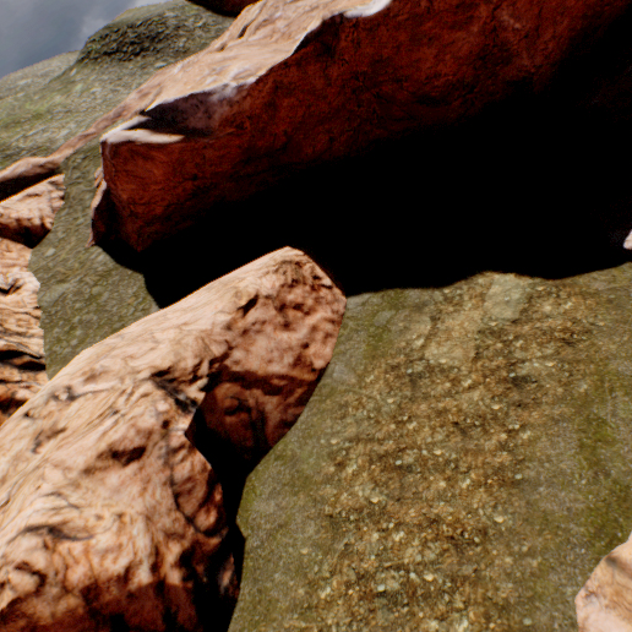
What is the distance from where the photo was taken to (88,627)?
8.14 meters

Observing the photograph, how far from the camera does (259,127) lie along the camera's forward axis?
59.7 feet

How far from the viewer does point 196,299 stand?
1552cm

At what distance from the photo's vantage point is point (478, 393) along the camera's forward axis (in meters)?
11.3

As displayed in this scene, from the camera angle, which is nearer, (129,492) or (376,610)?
(376,610)

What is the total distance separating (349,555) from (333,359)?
6.14 metres

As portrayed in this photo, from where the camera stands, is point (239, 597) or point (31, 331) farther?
point (31, 331)

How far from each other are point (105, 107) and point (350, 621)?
4838 centimetres

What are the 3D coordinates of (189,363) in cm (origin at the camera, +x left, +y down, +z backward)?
(385, 148, -1237)

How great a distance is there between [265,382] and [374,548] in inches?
226

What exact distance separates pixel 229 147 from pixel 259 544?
1625 cm

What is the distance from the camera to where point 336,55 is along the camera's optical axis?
16.5 meters

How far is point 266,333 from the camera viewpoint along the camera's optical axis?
13.6 meters

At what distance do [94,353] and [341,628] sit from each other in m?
11.9

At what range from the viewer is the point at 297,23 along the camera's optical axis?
22.5 metres

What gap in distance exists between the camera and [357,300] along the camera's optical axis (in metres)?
15.2

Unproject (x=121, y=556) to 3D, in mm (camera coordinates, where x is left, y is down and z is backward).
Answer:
(4206, 5278, -8778)

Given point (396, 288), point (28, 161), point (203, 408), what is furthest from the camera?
point (28, 161)

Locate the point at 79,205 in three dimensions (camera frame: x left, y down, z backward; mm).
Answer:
(16163, -7553, -28529)

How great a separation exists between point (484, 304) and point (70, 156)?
34321mm

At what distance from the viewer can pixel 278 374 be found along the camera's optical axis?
1301cm

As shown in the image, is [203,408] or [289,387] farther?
[289,387]

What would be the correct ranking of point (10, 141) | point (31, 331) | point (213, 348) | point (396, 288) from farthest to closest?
point (10, 141) > point (31, 331) > point (396, 288) > point (213, 348)
